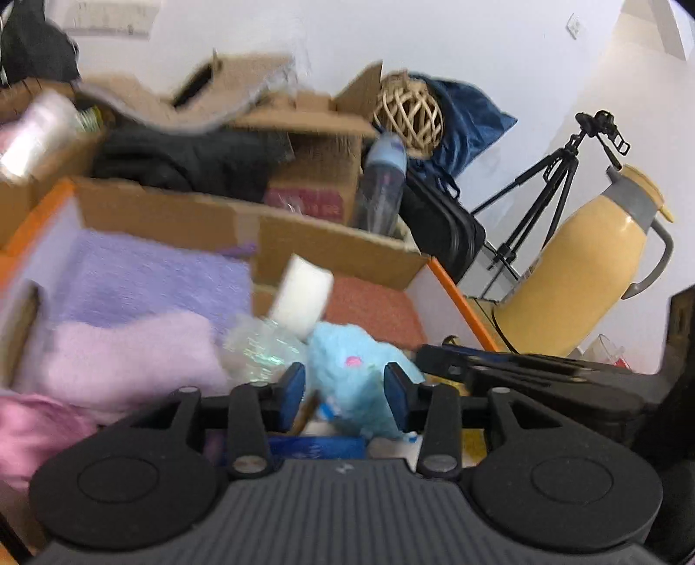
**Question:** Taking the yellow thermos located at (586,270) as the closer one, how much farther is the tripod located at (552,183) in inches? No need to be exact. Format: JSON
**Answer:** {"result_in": 18}

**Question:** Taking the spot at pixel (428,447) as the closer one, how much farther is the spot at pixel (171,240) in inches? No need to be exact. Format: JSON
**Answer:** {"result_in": 6}

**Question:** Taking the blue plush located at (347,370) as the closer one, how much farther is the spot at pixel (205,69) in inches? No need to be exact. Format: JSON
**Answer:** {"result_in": 10}

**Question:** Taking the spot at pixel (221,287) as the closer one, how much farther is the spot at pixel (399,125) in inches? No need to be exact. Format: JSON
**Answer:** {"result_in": 18}

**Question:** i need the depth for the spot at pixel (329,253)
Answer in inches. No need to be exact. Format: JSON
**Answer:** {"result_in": 11}

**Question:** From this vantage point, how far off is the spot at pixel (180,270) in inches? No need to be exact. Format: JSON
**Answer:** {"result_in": 8}

